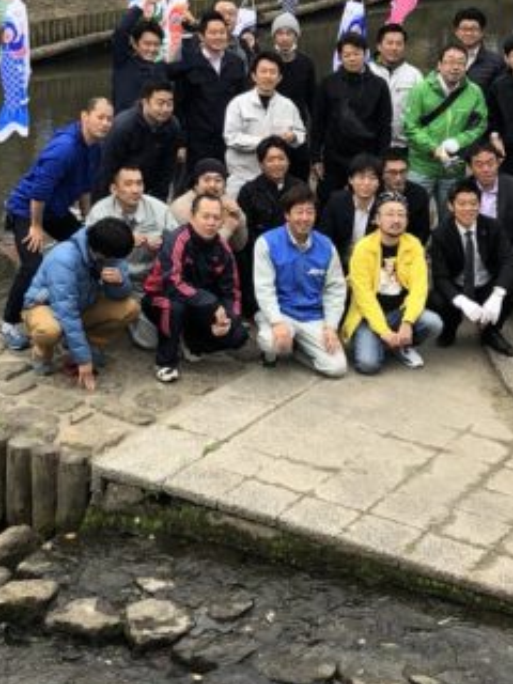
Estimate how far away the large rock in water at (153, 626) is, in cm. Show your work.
Edge pixels: (122, 623), (192, 623)
Actual size ≈ 31.6 cm
Size in pixels = 192 − 122 = 70 px
Focal length ≈ 1480 px
Distance from the camera = focal length × actual size ÷ size in pixels = 1480 × 31.6 ÷ 70 = 668.1 cm
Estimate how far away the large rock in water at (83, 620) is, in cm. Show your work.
Edge pixels: (47, 615), (121, 632)
Actual size ≈ 35.1 cm
Size in pixels = √((121 − 47)² + (632 − 615)²) = 76 px
Distance from the camera = focal length × actual size ÷ size in pixels = 1480 × 35.1 ÷ 76 = 683.5 cm
